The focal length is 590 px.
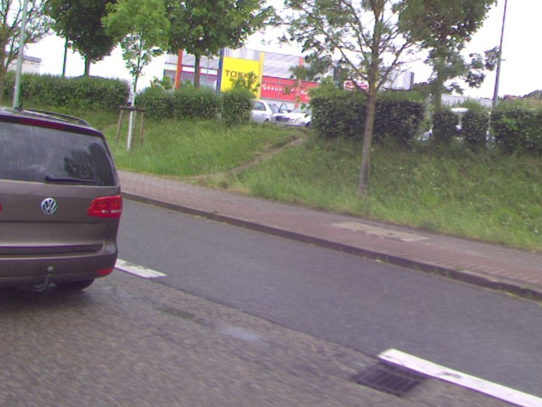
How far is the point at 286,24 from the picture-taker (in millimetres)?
13701

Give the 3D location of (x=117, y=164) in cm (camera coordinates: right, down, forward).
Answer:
(-132, -34, 558)

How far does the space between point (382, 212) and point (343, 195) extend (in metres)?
1.54

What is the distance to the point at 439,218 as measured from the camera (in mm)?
12439

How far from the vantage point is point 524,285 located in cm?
717

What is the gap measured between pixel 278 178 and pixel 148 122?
9.59 meters

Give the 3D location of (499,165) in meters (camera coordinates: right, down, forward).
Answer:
(6.03, -0.96, 14.94)

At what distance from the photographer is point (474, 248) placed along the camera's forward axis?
387 inches

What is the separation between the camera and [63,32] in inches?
1187

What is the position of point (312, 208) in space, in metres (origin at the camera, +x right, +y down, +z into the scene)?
(0.97, 0.10, 13.60)

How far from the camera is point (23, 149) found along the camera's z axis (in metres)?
5.17

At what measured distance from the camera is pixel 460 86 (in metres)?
14.3

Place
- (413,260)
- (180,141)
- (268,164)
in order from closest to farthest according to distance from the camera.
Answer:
(413,260) → (268,164) → (180,141)

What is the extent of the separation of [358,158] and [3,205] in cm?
1364

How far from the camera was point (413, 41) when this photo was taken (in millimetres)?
15857

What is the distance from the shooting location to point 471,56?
1393cm

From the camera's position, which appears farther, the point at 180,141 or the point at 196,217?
the point at 180,141

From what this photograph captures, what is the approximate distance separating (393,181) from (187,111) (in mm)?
10865

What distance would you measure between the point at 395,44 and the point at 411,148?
116 inches

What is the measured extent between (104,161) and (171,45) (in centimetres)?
1964

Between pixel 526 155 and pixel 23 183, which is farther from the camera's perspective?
pixel 526 155

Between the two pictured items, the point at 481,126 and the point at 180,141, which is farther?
the point at 180,141

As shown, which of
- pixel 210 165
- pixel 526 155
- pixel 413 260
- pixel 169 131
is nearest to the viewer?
pixel 413 260
